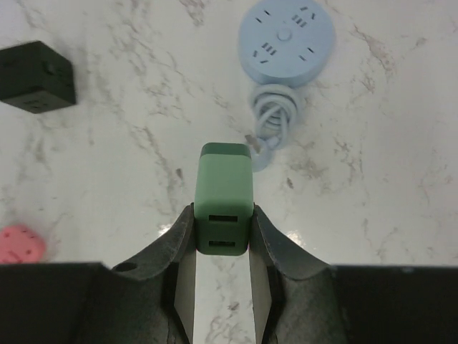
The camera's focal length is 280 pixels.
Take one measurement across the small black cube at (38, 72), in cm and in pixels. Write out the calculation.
Actual span ≈ 8.6 cm
Endpoints: (38, 41), (38, 112)
Apparent span = 112 - 41 = 71 px
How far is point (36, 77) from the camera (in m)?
0.301
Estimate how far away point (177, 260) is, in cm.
7.9
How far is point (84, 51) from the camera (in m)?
0.364
